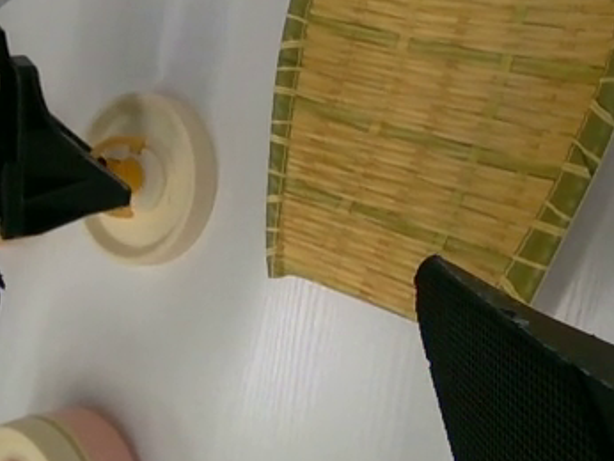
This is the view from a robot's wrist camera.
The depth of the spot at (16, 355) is 21.4 inches.
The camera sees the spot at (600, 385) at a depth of 3.5 inches.
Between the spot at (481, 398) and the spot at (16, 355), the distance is 19.8 inches.
